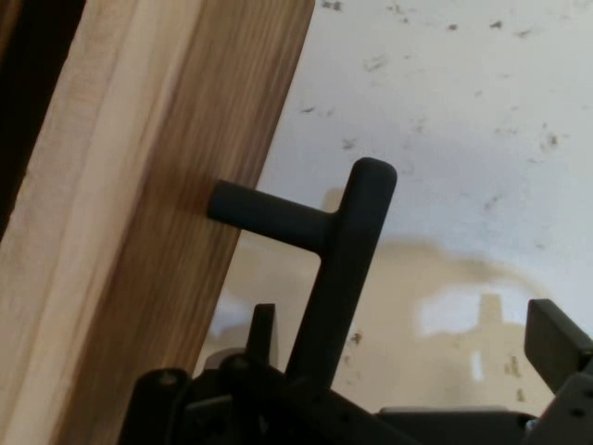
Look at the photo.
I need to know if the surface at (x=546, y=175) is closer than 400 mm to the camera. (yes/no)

Yes

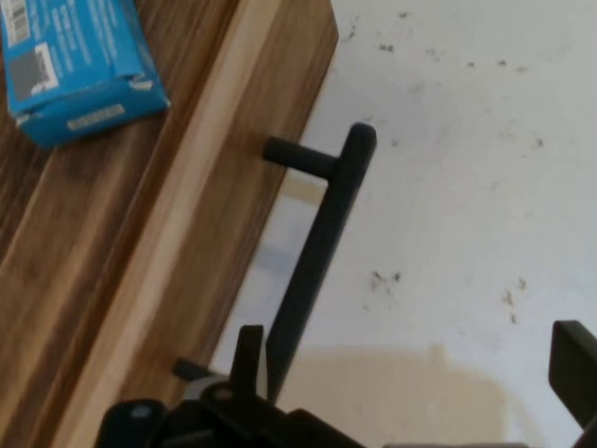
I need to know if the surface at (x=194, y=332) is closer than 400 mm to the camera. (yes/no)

Yes

